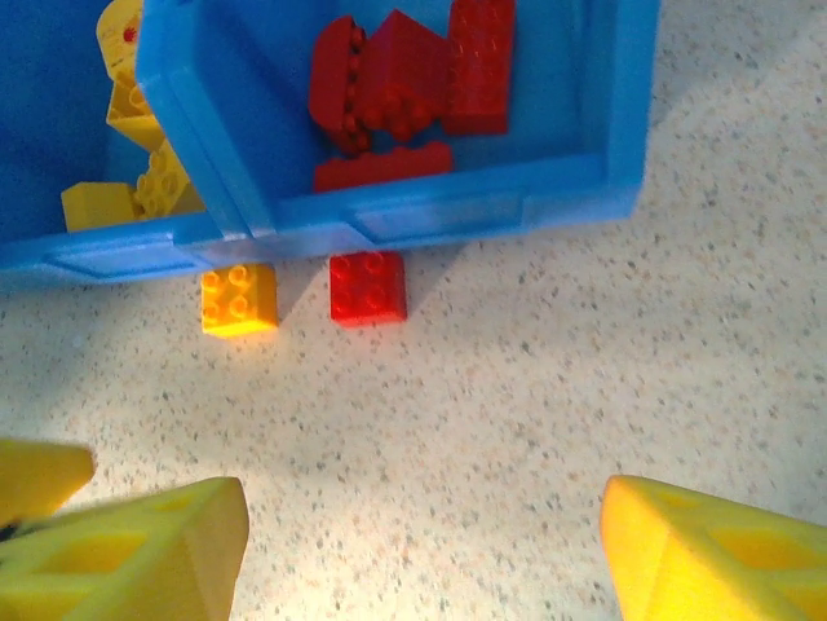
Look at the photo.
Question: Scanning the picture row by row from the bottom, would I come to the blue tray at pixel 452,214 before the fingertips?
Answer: no

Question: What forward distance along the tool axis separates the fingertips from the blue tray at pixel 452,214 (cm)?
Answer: around 13.1cm

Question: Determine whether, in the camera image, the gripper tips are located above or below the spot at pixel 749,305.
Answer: below

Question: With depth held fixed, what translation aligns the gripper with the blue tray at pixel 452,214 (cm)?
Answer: 1.3cm to the right; 1.9cm up

